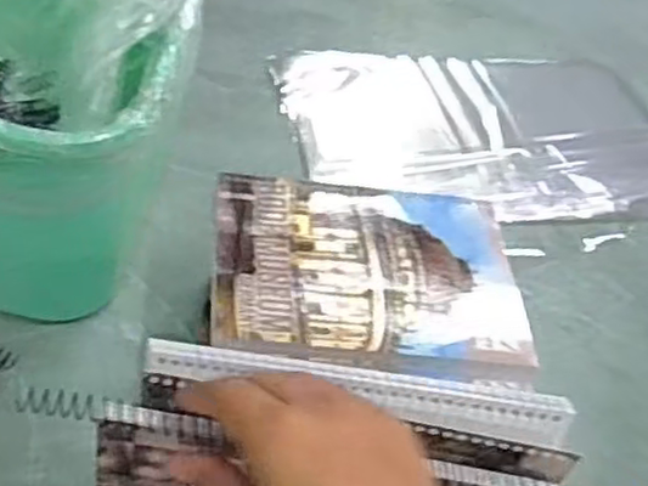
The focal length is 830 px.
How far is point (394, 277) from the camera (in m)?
0.53
